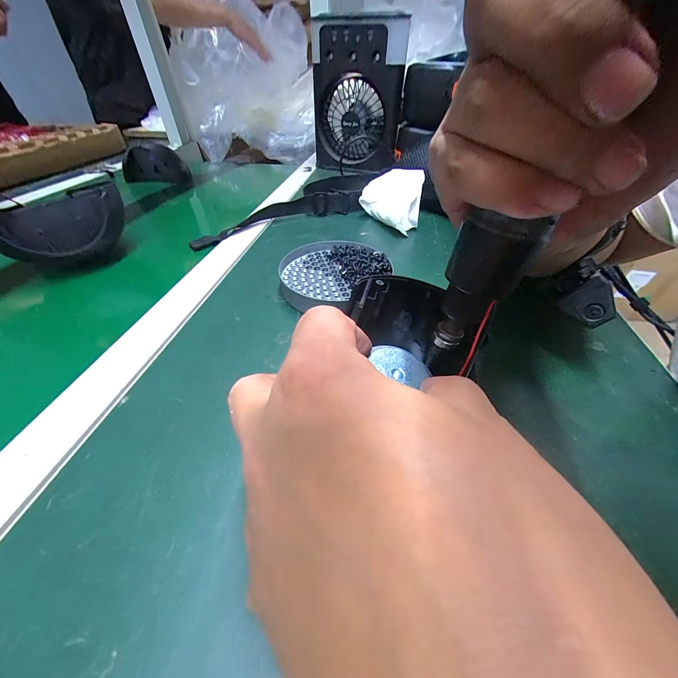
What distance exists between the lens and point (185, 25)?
0.900 m

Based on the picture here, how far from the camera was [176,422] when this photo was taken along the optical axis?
0.607 ft

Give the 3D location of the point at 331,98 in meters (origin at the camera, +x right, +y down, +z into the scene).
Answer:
(-0.015, -0.471, 0.560)

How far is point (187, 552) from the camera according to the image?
5.39 inches

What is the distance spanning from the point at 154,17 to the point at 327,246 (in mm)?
804

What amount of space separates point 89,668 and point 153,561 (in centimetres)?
3.4

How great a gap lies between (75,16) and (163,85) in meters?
0.287

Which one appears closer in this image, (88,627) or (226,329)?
(88,627)

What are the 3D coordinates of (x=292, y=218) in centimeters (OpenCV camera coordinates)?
(-6.9, -18.1, 42.8)

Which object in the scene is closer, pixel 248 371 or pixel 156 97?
pixel 248 371

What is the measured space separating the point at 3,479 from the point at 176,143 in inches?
38.86

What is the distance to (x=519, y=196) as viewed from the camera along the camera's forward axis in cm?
9.3

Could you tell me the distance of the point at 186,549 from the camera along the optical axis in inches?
5.42

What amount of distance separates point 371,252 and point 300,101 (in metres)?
0.881

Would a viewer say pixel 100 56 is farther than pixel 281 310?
Yes

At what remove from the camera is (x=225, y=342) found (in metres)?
0.242

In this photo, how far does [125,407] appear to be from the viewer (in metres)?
0.193

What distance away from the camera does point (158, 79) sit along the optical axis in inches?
27.05

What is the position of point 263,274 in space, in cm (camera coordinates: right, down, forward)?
(-8.3, -7.1, 31.4)

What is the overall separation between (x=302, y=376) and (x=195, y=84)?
105.1cm

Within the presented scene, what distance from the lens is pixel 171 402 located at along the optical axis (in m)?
0.196

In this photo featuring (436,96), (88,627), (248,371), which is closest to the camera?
(88,627)

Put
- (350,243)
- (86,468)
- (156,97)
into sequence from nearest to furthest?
(86,468) → (350,243) → (156,97)
